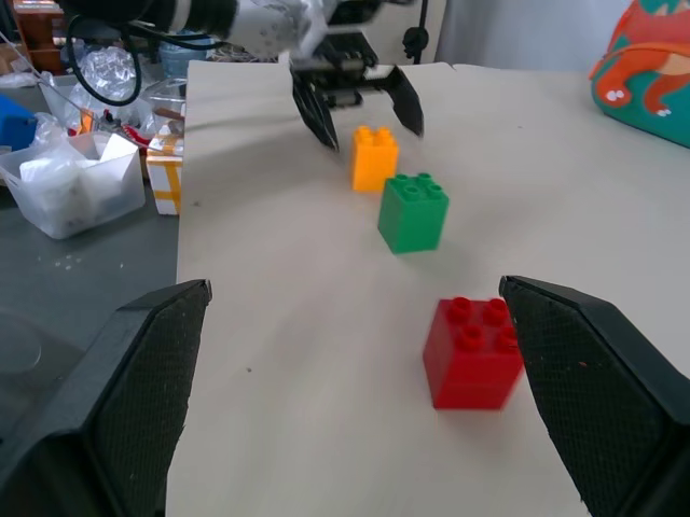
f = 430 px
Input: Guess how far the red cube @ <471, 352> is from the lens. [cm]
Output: I'd say 15.9 cm.
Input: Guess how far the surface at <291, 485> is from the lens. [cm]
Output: I'd say 16.2 cm.
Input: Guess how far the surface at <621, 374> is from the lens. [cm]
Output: I'd say 6.3 cm.
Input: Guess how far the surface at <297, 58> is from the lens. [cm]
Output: I'd say 36.0 cm.
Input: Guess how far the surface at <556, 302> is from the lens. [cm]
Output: I'd say 8.1 cm.
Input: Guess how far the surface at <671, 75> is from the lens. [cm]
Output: I'd say 46.2 cm.
